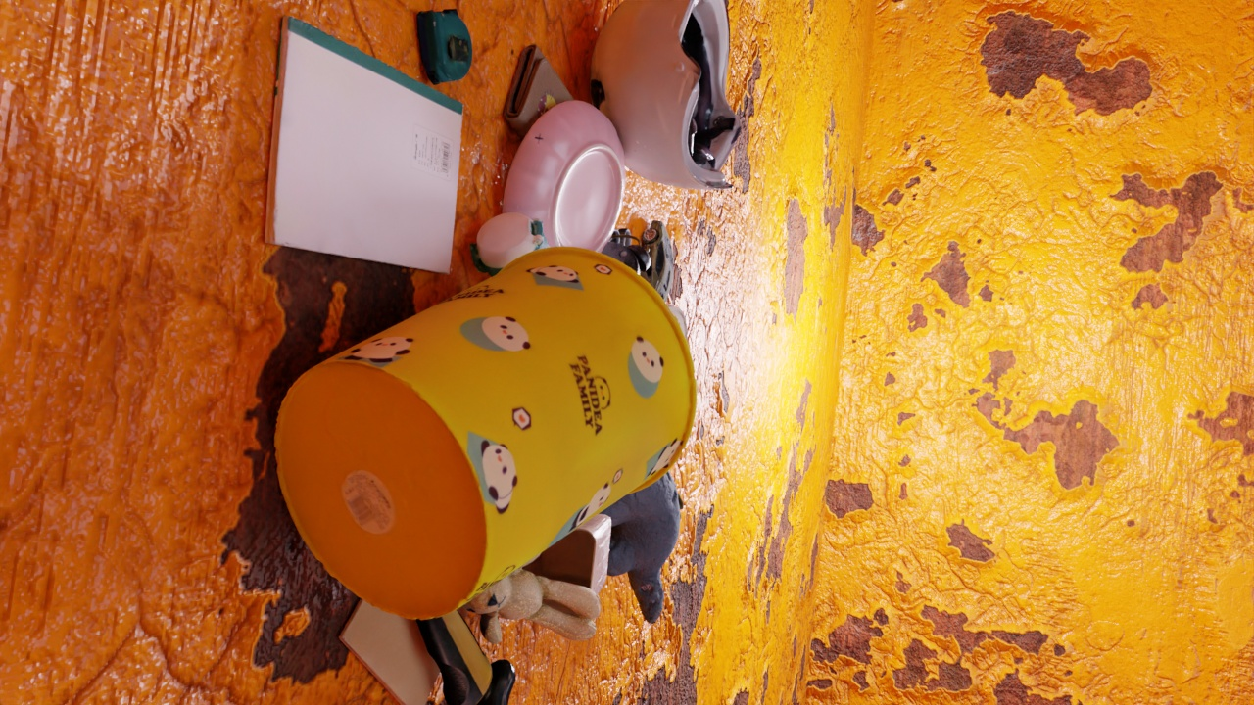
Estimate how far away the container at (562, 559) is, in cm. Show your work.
Edges: (523, 568), (607, 568)
True size ≈ 8.8 cm
Apparent size = 607 − 523 = 84 px
Focal length ≈ 900 px
Distance from the camera = focal length × true size / apparent size = 900 × 8.8 / 84 = 94.3 cm
